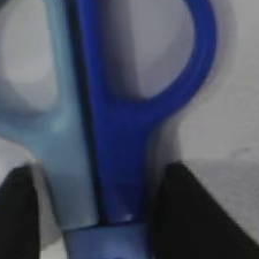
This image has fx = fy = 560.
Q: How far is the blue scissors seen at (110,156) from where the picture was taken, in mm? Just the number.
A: 109
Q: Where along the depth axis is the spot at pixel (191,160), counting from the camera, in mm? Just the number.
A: 119
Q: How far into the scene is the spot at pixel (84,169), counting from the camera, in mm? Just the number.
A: 110
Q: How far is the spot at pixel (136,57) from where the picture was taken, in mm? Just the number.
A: 110
